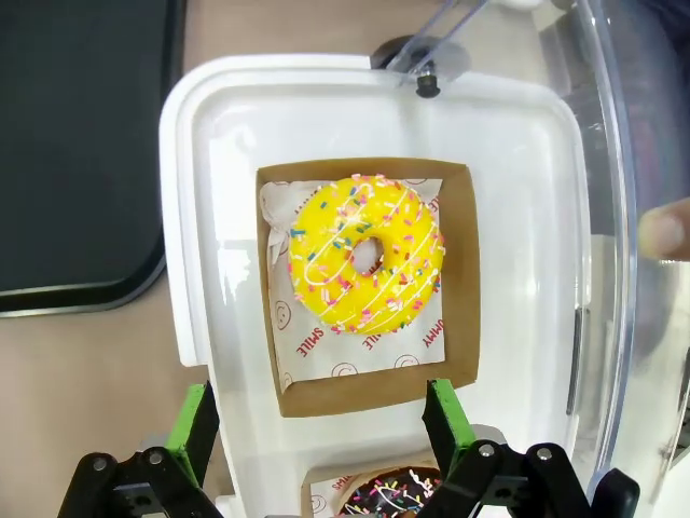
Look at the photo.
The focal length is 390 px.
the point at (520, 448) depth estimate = 29.5 centimetres.
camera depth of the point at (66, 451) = 21.2 centimetres.
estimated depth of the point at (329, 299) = 21.0 centimetres.
